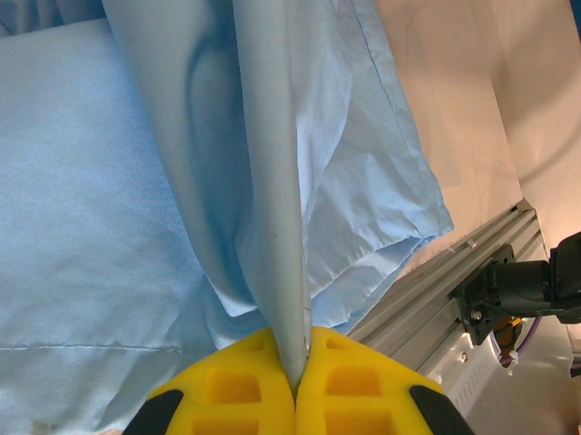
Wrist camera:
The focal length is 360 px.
deeper object, pixel [310, 373] vs pixel [30, 88] ... pixel [30, 88]
line length pixel [31, 188] to pixel [359, 371] (inches) ... 5.1
pixel [484, 34] z distance from camera (inches) ... 26.3
depth reading for pixel [31, 188] (inches) ... 5.1
